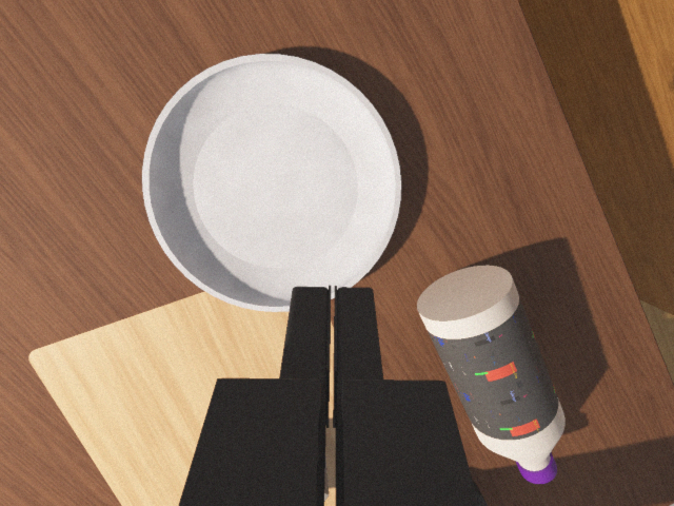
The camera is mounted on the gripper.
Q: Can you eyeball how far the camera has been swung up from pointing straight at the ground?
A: 17°
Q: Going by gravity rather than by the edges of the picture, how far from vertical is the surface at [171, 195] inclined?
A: 62°
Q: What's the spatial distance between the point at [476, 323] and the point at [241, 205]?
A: 7.1 inches
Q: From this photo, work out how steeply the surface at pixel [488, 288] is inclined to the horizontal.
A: 90°
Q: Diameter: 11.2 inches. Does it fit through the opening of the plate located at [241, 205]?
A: Nope
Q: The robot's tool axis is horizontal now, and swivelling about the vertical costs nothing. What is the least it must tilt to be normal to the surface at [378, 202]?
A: 60°
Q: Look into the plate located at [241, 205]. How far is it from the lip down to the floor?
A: 0.7 inches
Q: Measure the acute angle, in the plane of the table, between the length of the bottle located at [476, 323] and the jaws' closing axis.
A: 63°
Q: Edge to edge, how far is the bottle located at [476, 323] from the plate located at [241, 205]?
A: 1.8 inches
